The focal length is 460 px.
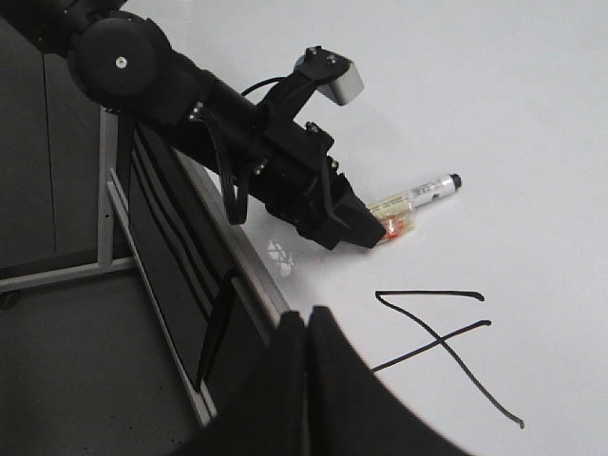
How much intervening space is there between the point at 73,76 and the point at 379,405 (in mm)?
261

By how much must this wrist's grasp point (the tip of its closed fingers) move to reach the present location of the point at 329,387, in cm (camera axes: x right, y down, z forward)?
(0.3, -0.3, -3.9)

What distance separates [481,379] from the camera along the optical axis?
324 mm

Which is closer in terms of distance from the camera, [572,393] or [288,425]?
[288,425]

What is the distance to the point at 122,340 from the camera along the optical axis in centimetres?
123.6

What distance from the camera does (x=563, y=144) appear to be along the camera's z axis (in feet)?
1.223

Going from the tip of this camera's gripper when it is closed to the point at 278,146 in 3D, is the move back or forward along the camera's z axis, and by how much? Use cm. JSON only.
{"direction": "forward", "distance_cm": 18.7}

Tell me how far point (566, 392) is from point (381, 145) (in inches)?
9.70

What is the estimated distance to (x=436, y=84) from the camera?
445 mm

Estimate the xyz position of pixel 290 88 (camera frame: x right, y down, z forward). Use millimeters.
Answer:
(-12, -86, 311)

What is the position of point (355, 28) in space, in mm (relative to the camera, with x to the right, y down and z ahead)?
(53, -211, 519)

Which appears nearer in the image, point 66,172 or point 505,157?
point 505,157

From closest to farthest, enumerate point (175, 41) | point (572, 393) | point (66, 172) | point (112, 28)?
point (112, 28)
point (572, 393)
point (175, 41)
point (66, 172)

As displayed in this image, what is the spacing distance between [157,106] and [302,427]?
0.245 meters

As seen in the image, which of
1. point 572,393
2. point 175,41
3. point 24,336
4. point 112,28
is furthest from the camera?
point 24,336

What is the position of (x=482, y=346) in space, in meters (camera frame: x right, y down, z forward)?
(0.124, 0.091, 0.333)

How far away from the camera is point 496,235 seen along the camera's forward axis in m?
0.363

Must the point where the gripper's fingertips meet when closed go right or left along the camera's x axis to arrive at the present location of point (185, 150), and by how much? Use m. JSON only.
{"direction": "left", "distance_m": 0.081}

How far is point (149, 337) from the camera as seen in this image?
123.8 centimetres

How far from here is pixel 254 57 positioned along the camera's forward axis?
1.845 ft

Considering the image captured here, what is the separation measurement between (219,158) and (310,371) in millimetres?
216

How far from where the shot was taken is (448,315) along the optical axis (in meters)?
0.350

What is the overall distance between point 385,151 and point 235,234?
165mm

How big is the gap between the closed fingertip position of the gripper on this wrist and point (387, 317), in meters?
0.261

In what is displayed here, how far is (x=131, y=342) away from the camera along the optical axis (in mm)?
1231

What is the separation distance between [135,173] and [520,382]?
711mm

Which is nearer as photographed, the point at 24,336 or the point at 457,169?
the point at 457,169
